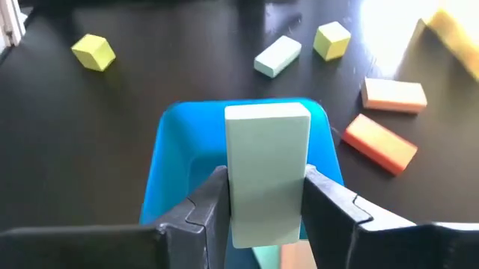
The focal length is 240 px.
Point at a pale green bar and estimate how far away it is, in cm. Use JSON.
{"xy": [267, 161], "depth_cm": 8.7}
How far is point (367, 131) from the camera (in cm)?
23.8
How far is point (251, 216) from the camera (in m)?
0.098
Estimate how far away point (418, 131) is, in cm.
25.7
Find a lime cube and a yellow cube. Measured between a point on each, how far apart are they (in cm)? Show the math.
Lime cube: pixel (331, 39), depth ≈ 29.3 cm
Yellow cube: pixel (94, 51), depth ≈ 29.4 cm
Difference in the image plane ≈ 28.9 cm
Depth difference = 29.4 - 29.3 = 0.1 cm
Total distance = √(difference in the image plane² + depth difference²) = √(28.9² + 0.1²) = 28.9 cm
